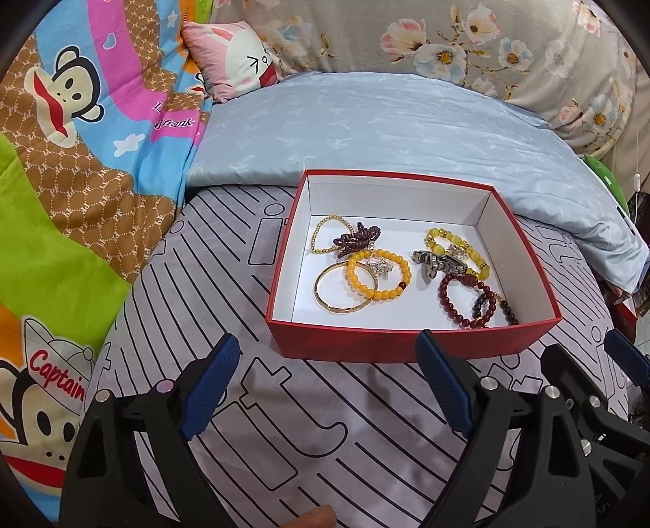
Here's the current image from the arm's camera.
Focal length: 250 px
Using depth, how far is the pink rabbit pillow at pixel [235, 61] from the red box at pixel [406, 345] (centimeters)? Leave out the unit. 88.2
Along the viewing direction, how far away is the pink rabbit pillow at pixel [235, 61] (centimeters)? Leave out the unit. 56.5
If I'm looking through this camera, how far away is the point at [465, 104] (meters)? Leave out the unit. 0.626
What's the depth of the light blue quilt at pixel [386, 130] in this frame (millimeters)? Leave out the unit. 405
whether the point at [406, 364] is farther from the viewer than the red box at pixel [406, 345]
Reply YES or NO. YES
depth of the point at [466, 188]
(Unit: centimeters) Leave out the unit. 25.0
